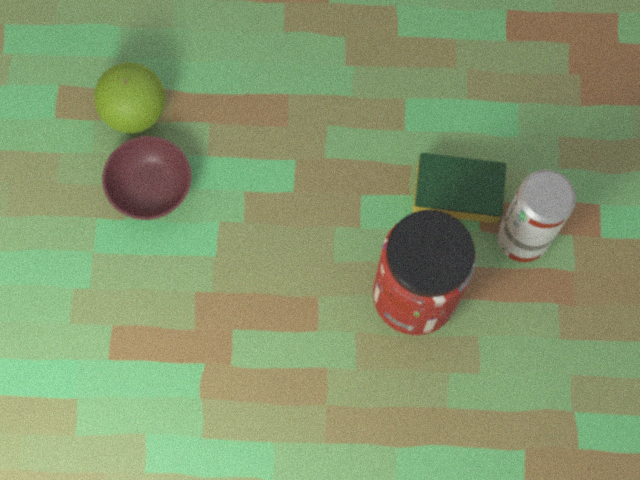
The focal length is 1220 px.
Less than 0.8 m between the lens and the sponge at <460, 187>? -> no
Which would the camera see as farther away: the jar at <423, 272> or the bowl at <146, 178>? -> bowl
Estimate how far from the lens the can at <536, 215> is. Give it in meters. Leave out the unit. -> 1.11
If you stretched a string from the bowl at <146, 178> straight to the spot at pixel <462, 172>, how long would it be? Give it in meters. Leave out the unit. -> 0.32
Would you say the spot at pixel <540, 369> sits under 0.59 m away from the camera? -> no
